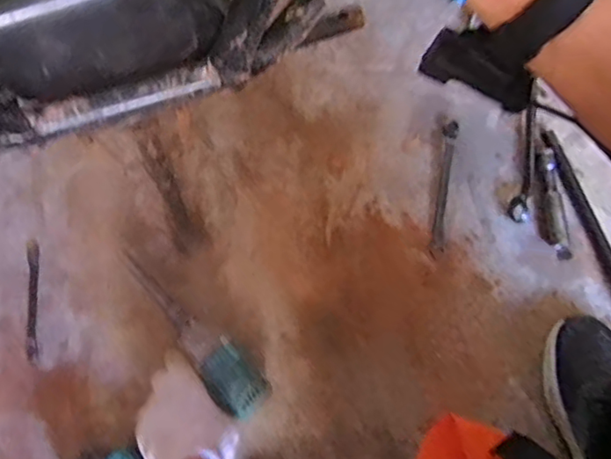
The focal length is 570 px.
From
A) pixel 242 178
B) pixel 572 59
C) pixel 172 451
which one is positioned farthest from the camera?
pixel 242 178

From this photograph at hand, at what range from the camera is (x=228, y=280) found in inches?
29.96

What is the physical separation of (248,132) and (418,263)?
29.8 cm

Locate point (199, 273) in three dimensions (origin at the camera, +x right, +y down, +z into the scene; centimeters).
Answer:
(-14.3, 5.6, 75.2)

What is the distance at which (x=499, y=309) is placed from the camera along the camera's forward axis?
801mm

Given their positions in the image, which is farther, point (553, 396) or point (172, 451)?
point (553, 396)

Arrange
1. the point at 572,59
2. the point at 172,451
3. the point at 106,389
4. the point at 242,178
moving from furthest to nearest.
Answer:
1. the point at 242,178
2. the point at 106,389
3. the point at 172,451
4. the point at 572,59

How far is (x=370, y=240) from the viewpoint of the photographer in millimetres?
800

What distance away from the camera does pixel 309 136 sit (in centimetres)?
83.1

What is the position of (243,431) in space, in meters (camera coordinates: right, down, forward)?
(-0.079, 0.243, 0.727)

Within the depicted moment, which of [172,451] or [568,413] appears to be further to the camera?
[568,413]

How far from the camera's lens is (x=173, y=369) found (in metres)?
0.674

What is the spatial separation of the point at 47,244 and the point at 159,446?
306 mm

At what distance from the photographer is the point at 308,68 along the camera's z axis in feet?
2.829

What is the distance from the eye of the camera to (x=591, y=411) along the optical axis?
0.755 m

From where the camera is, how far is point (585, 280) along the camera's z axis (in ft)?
2.698

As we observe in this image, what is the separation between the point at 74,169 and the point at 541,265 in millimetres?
659

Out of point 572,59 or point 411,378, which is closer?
point 572,59

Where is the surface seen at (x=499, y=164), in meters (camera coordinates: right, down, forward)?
(0.273, -0.096, 0.844)

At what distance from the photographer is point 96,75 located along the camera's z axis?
31.8 centimetres

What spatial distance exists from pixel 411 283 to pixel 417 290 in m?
0.011

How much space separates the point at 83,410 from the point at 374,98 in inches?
22.95

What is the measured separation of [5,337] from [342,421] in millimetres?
435
